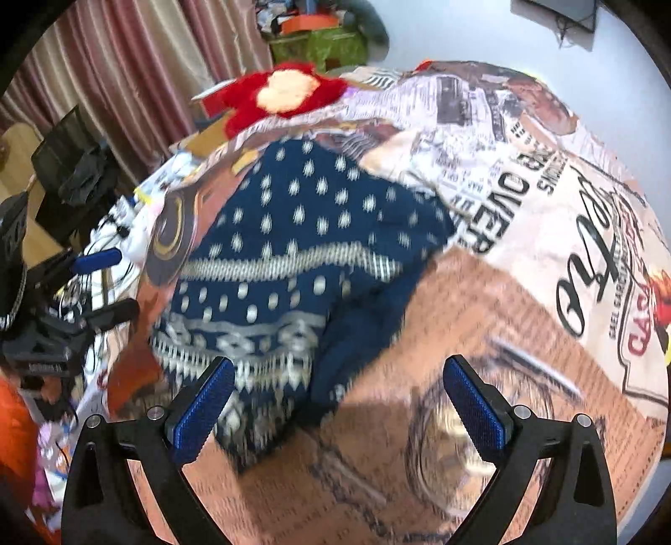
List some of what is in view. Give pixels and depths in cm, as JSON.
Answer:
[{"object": "bed", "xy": [524, 260], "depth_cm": 21.6}]

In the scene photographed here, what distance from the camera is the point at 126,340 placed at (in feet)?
0.832

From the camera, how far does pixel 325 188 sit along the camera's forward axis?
19.1 centimetres

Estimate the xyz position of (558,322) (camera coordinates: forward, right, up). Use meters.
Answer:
(0.176, 0.209, -0.037)

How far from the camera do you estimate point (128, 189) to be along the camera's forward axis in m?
1.194

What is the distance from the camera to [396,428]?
149mm

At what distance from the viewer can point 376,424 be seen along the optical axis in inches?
6.01

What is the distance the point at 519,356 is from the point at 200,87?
1.786 meters

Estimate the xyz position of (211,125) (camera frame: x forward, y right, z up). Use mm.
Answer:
(570, -360, 450)

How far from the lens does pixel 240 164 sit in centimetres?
27.7

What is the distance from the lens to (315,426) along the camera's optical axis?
0.521 ft

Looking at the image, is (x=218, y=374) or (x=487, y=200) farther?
(x=487, y=200)

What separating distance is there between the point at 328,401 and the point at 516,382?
0.491 ft

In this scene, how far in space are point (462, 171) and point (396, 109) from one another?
21.1 centimetres

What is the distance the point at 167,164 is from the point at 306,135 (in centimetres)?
70.6

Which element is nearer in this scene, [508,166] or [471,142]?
[508,166]

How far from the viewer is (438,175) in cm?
29.5

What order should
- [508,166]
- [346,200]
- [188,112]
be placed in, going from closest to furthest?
[346,200], [508,166], [188,112]
